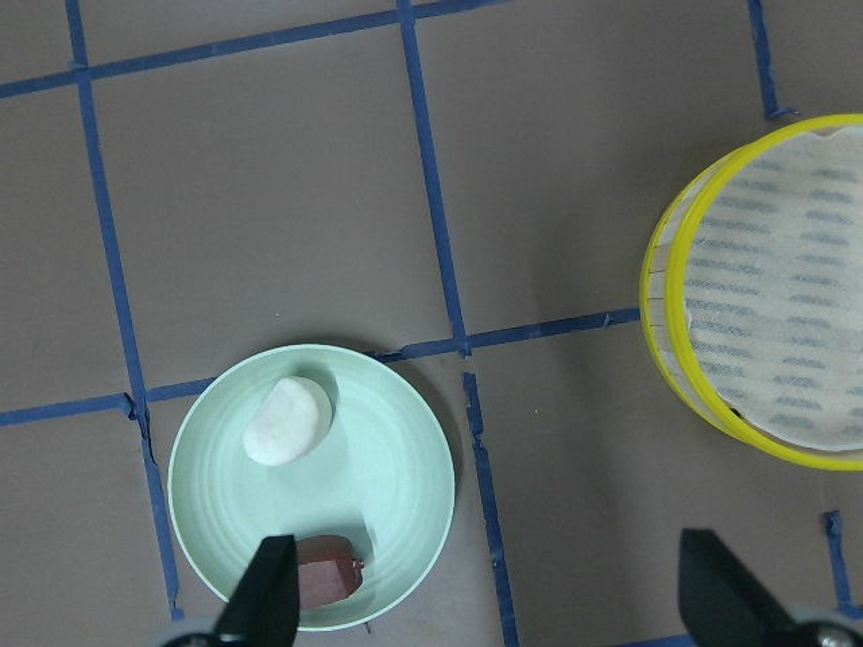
If the robot collected items in top-down order as shown in the photo, which of the white bun @ (286,419) or the brown bun @ (325,577) would be collected later? the brown bun
To keep the white bun @ (286,419) in the shot while discarding one half, right or left, which half goes? right
